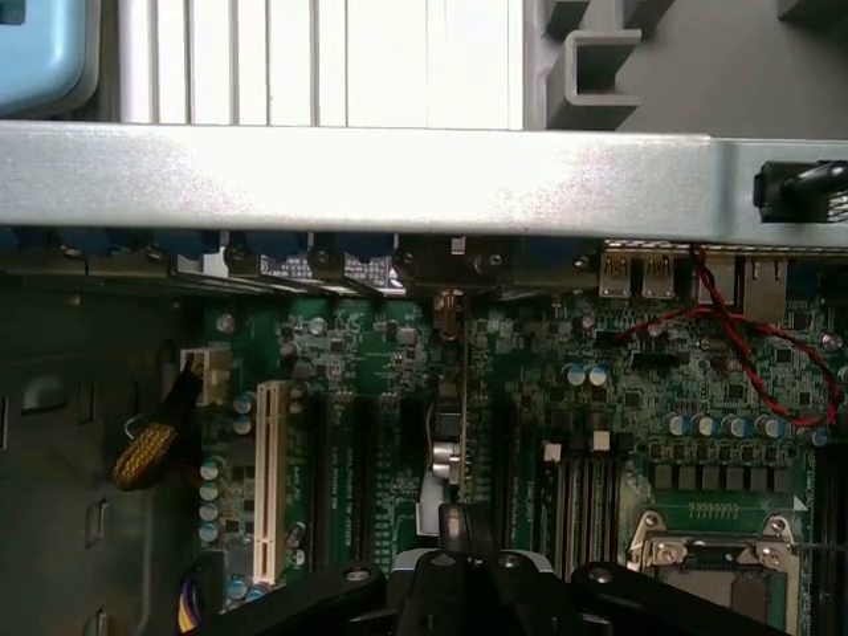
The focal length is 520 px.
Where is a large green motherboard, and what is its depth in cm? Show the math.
Pixel: (637, 453)
Edge pixels: (205, 441), (814, 470)
Apparent size = sqrt((814 - 205)^2 + (470 - 441)^2) = 610 px
Real size: about 27.4 cm
Depth = focal length * real size / apparent size = 520 * 27.4 / 610 = 23.4 cm
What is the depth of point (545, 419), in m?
0.233
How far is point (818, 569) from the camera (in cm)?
22.9
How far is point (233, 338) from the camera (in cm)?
23.6
